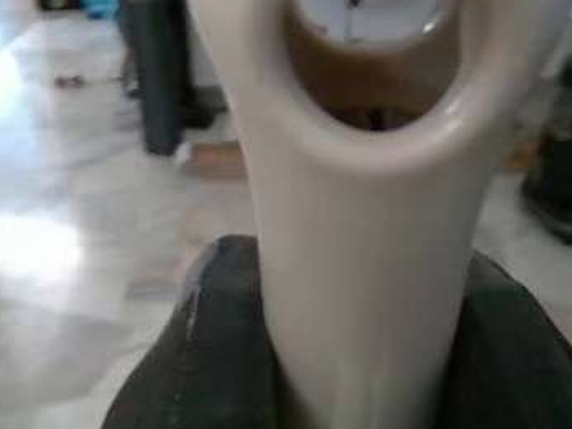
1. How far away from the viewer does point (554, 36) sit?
Point (554, 36) sits about 78 mm away.
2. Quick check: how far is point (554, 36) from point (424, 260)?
Approximately 35 mm.
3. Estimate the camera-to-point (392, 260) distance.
Close to 60 mm.
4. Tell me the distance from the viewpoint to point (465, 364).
Point (465, 364) sits about 73 mm away.
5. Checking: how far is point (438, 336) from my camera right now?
68 mm, roughly.
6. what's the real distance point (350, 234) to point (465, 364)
Straight line: 24 mm.
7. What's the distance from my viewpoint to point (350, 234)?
The camera is 59 mm from point (350, 234).
